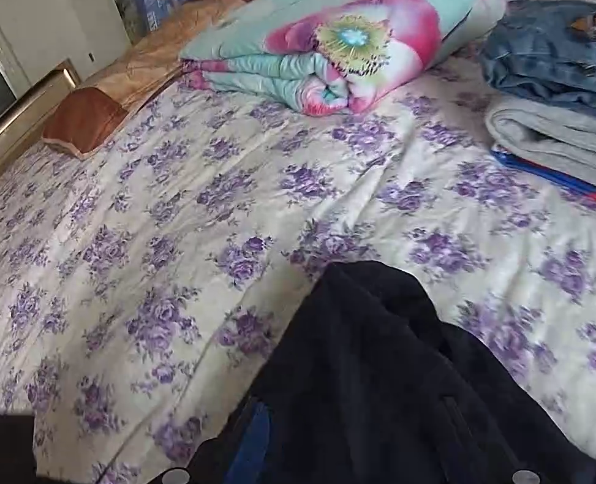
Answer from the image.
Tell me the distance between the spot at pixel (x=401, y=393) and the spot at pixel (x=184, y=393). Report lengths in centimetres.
17.7
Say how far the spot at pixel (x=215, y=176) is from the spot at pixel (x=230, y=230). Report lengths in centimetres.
10.5
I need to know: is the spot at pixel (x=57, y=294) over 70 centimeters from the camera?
No
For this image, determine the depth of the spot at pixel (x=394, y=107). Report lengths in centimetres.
42.1
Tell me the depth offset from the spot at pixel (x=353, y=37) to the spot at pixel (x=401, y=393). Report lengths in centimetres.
-20.7
